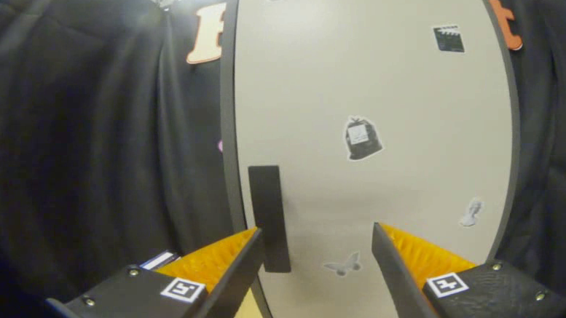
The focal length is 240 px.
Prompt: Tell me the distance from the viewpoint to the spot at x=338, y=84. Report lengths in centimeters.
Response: About 20.9 cm from the camera.

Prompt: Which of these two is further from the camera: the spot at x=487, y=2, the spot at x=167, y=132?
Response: That's the spot at x=167, y=132.

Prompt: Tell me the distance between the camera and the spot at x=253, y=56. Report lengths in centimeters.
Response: 21.7 cm or so.

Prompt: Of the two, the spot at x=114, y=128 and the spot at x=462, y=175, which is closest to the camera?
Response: The spot at x=462, y=175 sits closer.

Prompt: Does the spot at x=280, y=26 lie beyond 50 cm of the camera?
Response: nope

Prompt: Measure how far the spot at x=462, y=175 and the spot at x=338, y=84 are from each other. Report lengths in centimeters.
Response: Best guess: 17.6 cm.

